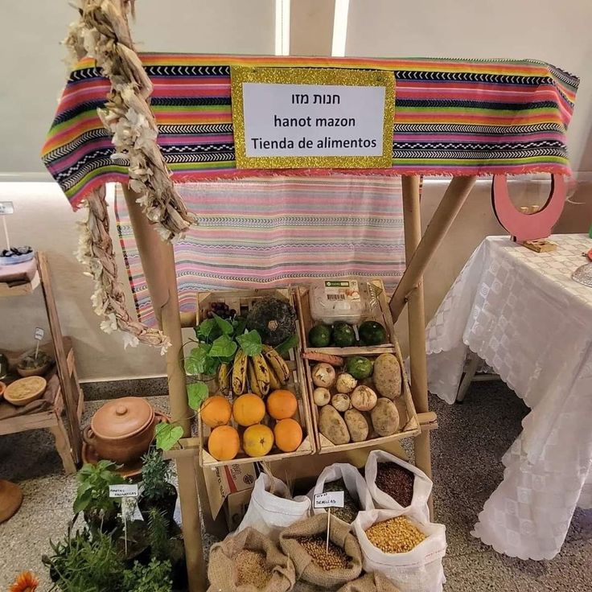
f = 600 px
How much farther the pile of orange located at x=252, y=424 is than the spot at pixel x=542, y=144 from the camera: 0.3 m.
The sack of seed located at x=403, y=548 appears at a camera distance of 1.5 m.
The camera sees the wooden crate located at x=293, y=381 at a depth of 1.6 m.
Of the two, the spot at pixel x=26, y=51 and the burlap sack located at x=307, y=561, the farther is the spot at pixel x=26, y=51.
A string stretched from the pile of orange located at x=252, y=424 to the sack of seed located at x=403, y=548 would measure 0.5 m.
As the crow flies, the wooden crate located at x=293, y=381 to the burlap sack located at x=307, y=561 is 0.4 m.
